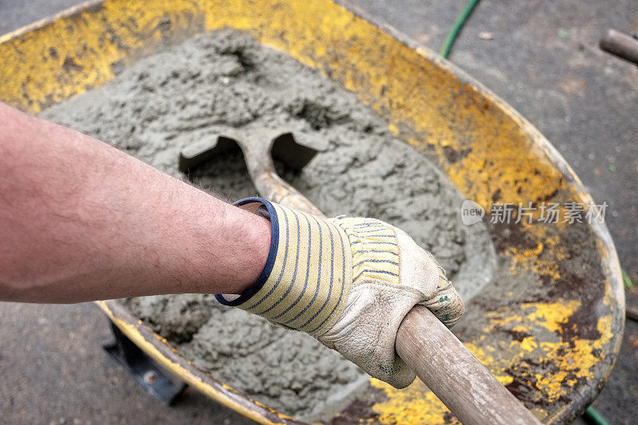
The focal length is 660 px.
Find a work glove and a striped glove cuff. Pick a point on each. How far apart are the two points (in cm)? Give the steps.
Work glove: at (347, 284), depth ≈ 59.3 cm
Striped glove cuff: at (300, 271), depth ≈ 56.8 cm
Difference in the image plane ≈ 4.4 cm
Depth difference = 59.3 - 56.8 = 2.5 cm
Total distance = sqrt(difference in the image plane^2 + depth difference^2) = sqrt(4.4^2 + 2.5^2) = 5.1 cm
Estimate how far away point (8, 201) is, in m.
0.440
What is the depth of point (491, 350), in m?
0.761
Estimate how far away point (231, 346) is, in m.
0.792
